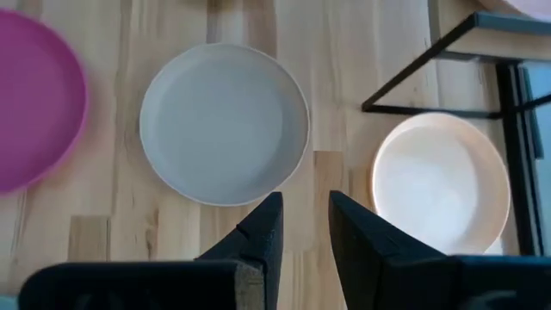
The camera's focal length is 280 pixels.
Fingers up or down in cam image for the pink plate at [43, 81]	up
the off-white plate at [225, 123] from gripper fingertips (centimetres)	24
the pink plate at [43, 81] depth along approach from the gripper tips (centimetres)	22
lateral correction for the pink plate at [43, 81]	left
